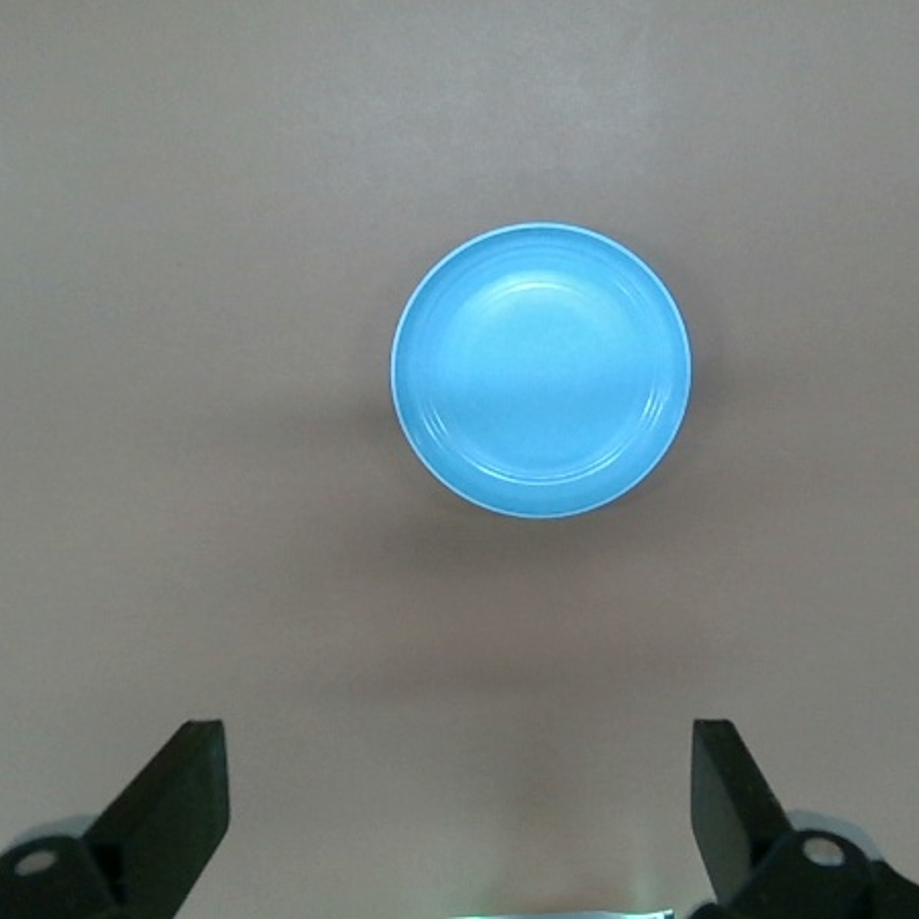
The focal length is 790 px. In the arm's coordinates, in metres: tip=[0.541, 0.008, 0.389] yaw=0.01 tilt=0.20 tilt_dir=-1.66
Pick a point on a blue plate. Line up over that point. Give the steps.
Blue plate: pixel (538, 347)
Spot straight below the gripper: (506, 368)
Offset right in the image ≈ 0.022 m
Offset up in the image ≈ 0.014 m
Image right, in the arm's axes = (cos(yaw), sin(yaw)) = (cos(0.01), sin(0.01)) = (1.000, 0.010)
Image up, in the arm's axes = (-sin(yaw), cos(yaw)) = (-0.010, 1.000)
Move = offset right * image right + offset up * image up = 0.022 * (1.000, 0.010) + 0.014 * (-0.010, 1.000) = (0.022, 0.014) m
Goal = tip + move = (0.541, 0.008) + (0.022, 0.014) = (0.563, 0.022) m
Distance to move = sqrt(0.022^2 + 0.014^2) = 0.026 m
Lined up before moving (within 0.02 m)? 0.026 >= 0.02, so no
